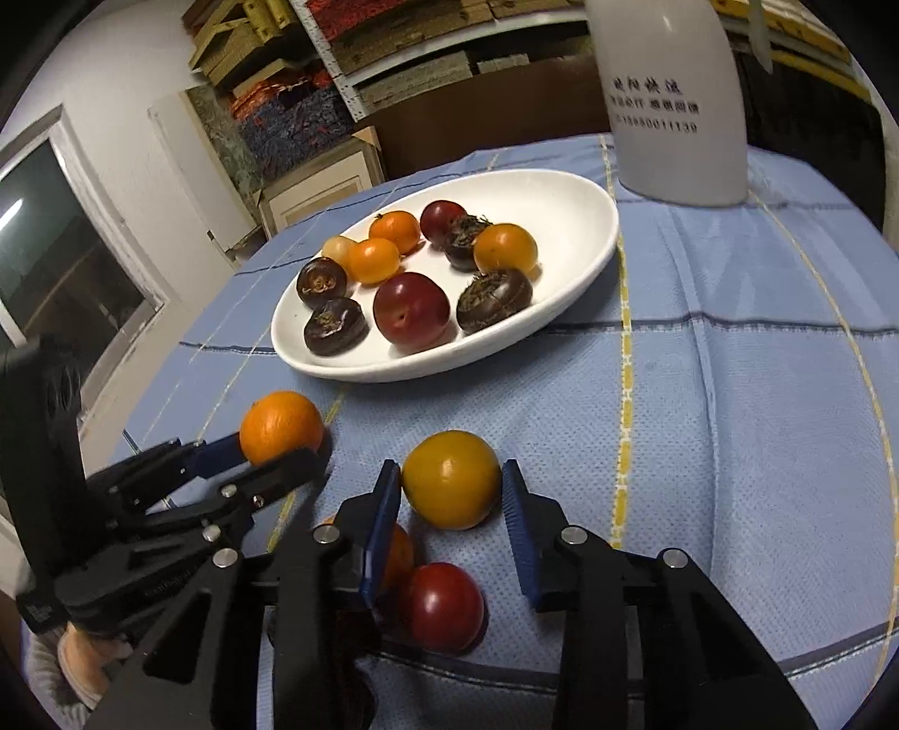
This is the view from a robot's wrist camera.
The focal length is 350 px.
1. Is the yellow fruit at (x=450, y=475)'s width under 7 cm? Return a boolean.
true
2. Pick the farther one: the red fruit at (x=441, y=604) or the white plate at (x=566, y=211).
the white plate
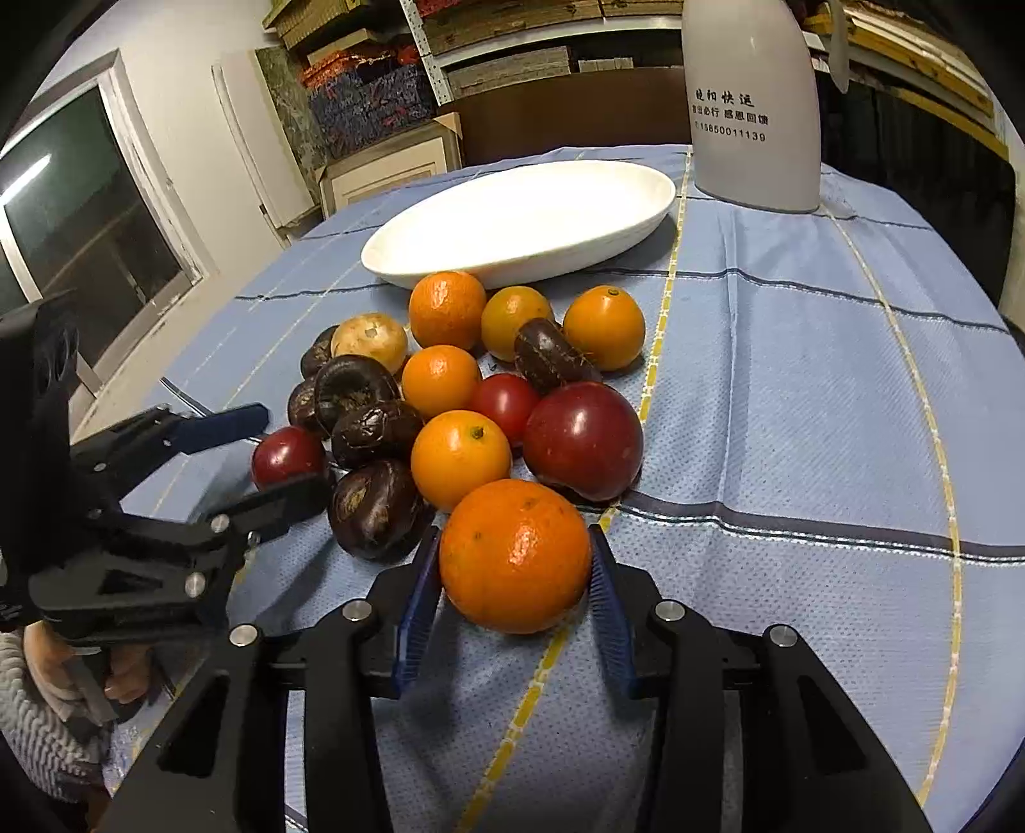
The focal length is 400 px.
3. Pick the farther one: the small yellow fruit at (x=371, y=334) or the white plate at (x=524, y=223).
the white plate
